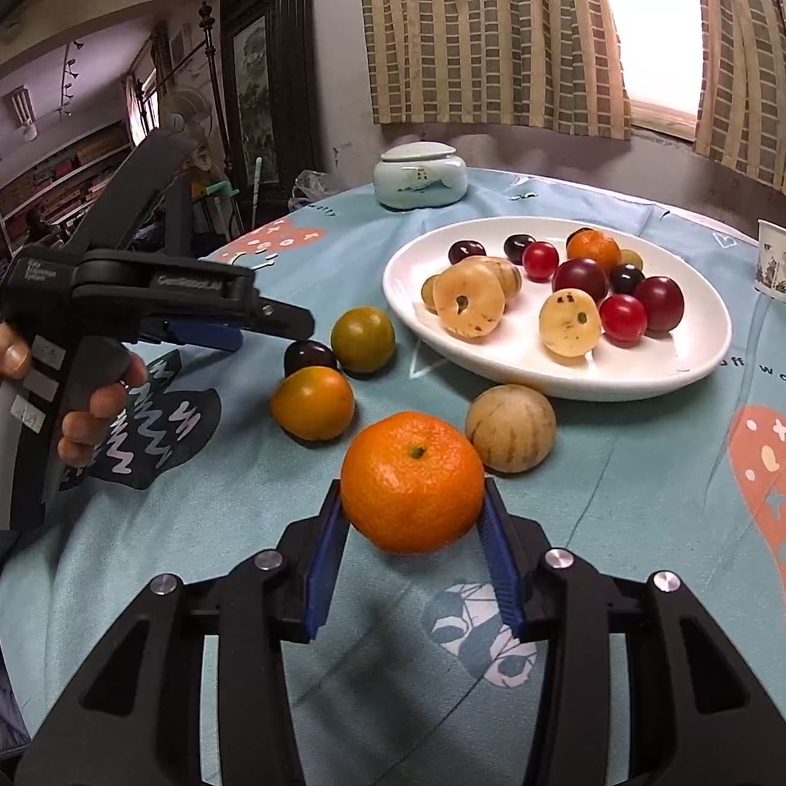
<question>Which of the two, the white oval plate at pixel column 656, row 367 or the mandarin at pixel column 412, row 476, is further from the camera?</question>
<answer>white oval plate</answer>
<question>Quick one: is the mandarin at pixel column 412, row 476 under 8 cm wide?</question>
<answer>Yes</answer>
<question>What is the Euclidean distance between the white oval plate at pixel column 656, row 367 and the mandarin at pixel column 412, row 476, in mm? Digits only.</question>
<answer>178</answer>
